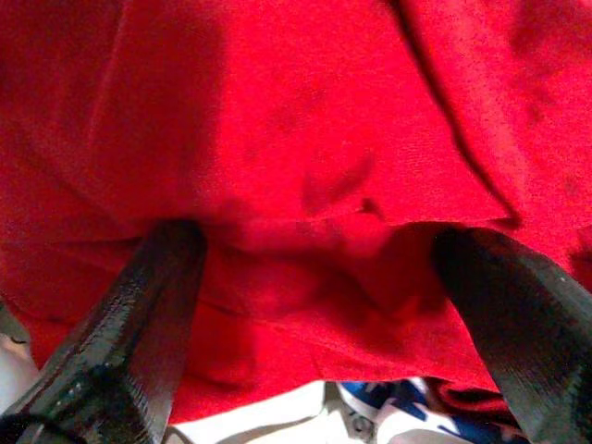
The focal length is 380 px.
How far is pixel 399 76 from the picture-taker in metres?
0.079

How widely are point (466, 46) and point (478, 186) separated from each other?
0.098ft

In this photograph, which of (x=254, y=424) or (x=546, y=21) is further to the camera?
(x=254, y=424)

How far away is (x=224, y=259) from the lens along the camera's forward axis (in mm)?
99

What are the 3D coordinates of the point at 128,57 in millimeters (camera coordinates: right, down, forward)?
(-34, -33, 77)

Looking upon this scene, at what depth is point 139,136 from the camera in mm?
79

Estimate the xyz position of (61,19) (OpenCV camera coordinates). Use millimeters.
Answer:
(-49, -42, 79)

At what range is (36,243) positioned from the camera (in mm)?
98

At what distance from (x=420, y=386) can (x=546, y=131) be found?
8.2 centimetres

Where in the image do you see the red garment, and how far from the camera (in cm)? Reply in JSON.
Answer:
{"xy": [296, 138], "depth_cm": 7.6}

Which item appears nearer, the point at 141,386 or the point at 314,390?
the point at 141,386

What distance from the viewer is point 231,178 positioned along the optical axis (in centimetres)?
7.5

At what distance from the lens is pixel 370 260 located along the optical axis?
100 mm

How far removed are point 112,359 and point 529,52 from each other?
0.105 meters

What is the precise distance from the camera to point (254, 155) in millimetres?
76

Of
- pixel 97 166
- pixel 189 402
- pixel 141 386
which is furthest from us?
pixel 189 402

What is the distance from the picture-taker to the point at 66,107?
82 mm

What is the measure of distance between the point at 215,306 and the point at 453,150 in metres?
0.076
